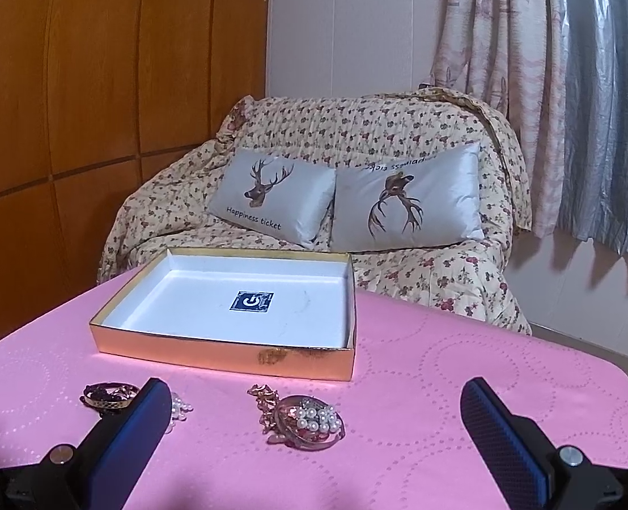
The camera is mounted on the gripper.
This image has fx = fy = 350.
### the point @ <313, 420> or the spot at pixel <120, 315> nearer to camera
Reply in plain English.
The nearer to the camera, of the point @ <313, 420> and the spot at pixel <120, 315>, is the point @ <313, 420>.

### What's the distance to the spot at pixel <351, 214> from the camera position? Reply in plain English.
The distance between the lens and the spot at pixel <351, 214> is 97.7cm.

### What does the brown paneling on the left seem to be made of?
It seems to be made of wood.

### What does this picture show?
It shows a gripper over a pink table with a shallow box and small beaded ornaments, in front of a floral-covered sofa.

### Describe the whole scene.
A table with a pink cover holds a shallow open box and some small ornaments, some with pearl-like beads, with two dark gripper fingers in the foreground. Behind it is a sofa draped in a floral cover, with two pale cushions printed with deer. Wooden panels line the wall on the left, and curtains hang on the right.

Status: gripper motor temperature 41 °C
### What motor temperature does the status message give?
41 °C

